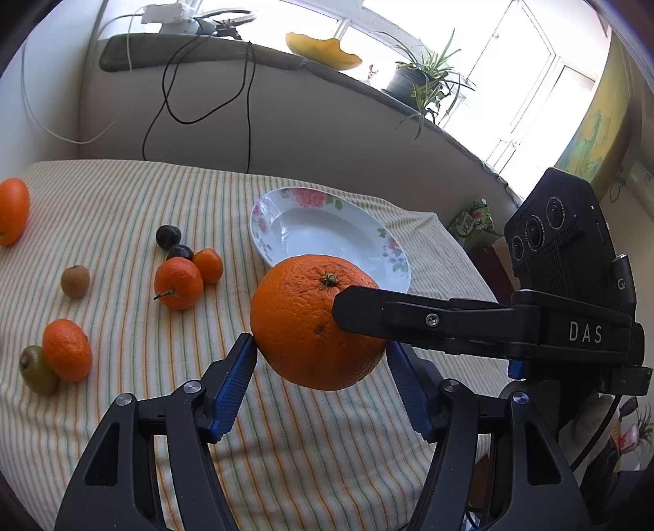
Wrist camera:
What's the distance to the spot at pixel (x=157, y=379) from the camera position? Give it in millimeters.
117 millimeters.
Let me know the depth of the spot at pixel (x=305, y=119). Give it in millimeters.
451 millimeters.
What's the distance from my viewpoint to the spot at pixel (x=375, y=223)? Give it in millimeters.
295 millimeters.
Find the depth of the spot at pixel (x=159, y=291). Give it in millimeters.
140 millimeters.
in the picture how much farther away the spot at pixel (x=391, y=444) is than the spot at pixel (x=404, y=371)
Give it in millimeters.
57 millimeters.
